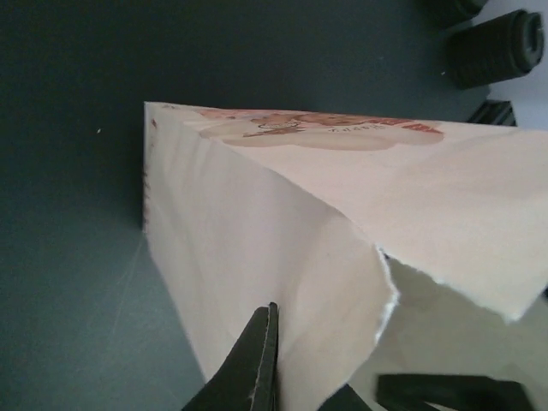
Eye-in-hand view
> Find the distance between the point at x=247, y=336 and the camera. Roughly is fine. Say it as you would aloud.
seven centimetres
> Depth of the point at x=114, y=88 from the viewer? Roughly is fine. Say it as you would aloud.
twenty-seven centimetres
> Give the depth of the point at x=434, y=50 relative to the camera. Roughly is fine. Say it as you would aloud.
forty-nine centimetres
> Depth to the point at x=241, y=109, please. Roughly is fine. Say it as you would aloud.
thirty-four centimetres
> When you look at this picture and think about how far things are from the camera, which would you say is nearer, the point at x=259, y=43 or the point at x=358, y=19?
the point at x=259, y=43
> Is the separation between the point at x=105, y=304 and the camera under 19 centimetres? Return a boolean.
false
